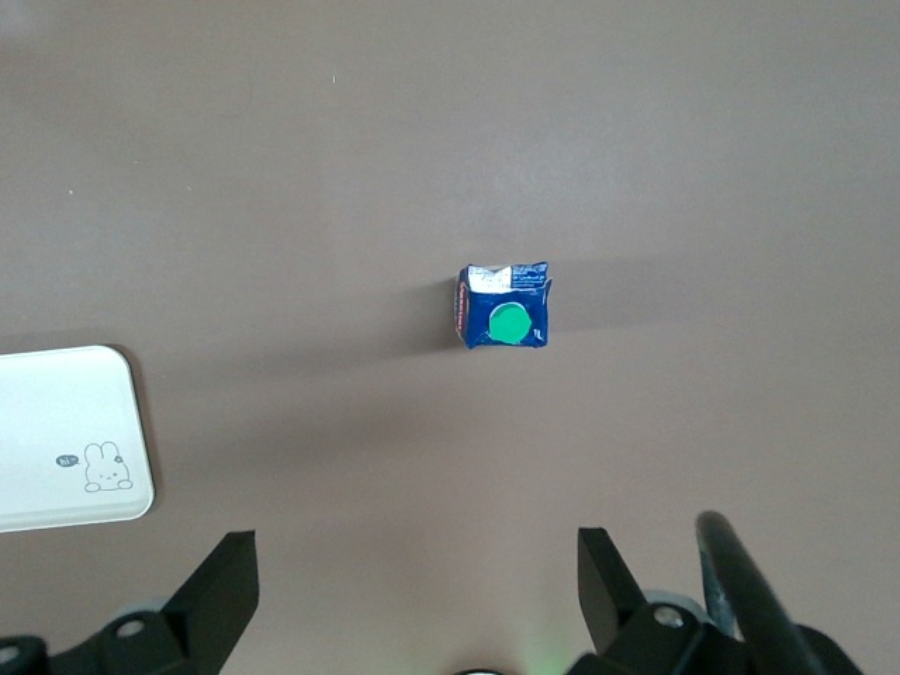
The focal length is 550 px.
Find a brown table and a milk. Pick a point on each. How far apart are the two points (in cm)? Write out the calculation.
Brown table: pixel (422, 139), depth ≈ 60.3 cm
Milk: pixel (505, 307), depth ≈ 42.1 cm
Offset in the image plane ≈ 21.1 cm
Depth offset = 60.3 - 42.1 = 18.2 cm
Total distance = √(offset in the image plane² + depth offset²) = √(21.1² + 18.2²) = 27.9 cm
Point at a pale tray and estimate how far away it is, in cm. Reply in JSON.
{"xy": [56, 464], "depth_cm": 66.0}
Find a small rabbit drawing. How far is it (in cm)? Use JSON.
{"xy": [101, 466], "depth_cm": 66.0}
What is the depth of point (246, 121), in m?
0.601
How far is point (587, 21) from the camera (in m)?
0.581
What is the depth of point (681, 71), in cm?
58.9
